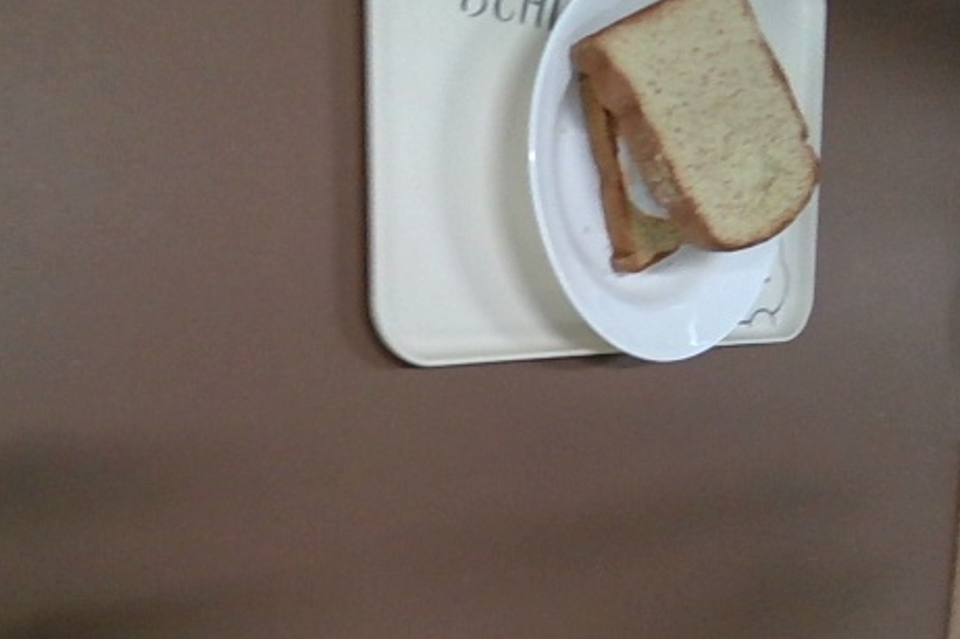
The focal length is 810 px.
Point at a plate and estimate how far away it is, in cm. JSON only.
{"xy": [671, 311], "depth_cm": 50.7}
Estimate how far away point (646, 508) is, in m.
0.526
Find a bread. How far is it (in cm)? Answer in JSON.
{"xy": [686, 82], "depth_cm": 43.4}
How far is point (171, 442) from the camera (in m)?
0.351
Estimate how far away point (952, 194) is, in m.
0.717
